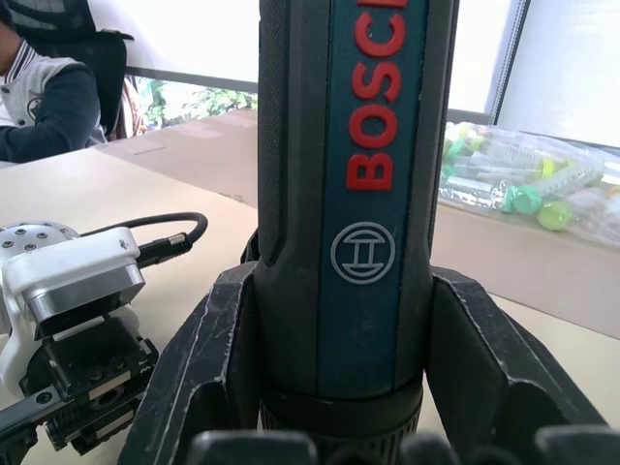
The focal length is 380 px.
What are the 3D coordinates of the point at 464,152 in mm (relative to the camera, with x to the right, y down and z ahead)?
(211, -109, 517)

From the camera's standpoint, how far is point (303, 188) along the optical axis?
0.210 ft

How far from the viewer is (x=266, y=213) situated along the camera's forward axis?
7.0cm

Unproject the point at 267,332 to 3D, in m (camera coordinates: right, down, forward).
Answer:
(-0.009, 0.020, 0.077)

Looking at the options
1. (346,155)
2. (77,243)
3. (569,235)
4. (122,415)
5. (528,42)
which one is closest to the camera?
(346,155)

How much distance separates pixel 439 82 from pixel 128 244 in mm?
148

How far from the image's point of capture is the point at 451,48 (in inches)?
2.45

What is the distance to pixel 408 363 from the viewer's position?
76 mm

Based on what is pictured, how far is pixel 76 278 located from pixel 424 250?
5.48 inches

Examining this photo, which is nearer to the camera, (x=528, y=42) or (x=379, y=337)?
(x=379, y=337)

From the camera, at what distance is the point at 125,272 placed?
0.161m

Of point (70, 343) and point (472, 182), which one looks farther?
point (472, 182)

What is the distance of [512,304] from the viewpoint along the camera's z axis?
30.6 cm

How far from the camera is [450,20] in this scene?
0.060m

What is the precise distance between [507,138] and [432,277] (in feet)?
1.829

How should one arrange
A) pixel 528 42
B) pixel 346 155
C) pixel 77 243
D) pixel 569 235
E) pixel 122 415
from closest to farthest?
pixel 346 155 → pixel 77 243 → pixel 122 415 → pixel 569 235 → pixel 528 42

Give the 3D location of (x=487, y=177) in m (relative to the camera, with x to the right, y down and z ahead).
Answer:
(0.219, -0.067, 0.467)

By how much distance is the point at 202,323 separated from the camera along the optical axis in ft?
0.220

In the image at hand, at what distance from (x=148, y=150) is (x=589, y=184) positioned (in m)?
0.652

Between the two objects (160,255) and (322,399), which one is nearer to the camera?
(322,399)

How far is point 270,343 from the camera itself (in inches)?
3.05
